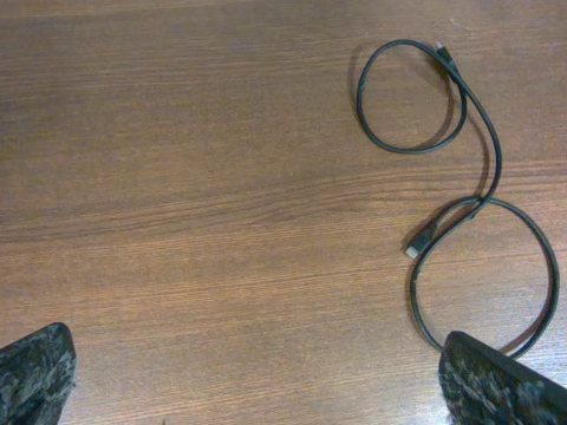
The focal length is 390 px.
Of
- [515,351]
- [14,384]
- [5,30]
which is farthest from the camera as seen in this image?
[5,30]

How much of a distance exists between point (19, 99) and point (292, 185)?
322mm

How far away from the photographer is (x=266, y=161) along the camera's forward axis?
0.42 metres

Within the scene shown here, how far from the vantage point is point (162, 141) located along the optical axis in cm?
41.7

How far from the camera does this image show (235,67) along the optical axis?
17.54 inches

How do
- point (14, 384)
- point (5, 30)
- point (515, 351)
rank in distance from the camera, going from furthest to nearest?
point (5, 30)
point (515, 351)
point (14, 384)

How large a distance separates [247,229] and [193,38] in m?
0.24

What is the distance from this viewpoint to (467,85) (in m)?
0.47

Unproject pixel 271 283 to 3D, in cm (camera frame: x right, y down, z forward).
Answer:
(-1.3, 7.3, 39.2)

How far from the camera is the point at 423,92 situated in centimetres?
45.8

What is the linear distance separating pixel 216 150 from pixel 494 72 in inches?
13.65

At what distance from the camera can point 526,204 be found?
0.43m

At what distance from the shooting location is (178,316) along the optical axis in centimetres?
37.7

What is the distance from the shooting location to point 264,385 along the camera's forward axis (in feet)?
1.21

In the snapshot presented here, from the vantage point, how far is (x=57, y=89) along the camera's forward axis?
42.2cm

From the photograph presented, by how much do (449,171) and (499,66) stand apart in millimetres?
156

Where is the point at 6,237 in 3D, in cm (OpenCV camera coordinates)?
(-28.6, 2.6, 37.9)

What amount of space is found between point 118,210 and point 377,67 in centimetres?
33.8

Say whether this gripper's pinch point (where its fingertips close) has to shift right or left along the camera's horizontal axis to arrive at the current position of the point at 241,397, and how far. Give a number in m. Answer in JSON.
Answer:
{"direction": "left", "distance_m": 0.035}

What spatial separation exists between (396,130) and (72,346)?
415 millimetres

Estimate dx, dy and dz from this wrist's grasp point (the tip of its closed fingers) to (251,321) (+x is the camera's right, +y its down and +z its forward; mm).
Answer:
(-27, 75, 286)

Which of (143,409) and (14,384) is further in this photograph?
(143,409)

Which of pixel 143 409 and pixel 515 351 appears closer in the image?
pixel 143 409

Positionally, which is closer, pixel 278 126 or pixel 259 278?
pixel 259 278

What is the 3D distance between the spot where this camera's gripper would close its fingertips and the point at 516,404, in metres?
0.05

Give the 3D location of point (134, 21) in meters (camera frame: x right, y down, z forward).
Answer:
(-0.179, -0.229, 0.449)

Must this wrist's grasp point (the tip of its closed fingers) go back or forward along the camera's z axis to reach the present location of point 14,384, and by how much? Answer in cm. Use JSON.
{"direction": "back", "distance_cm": 2.6}
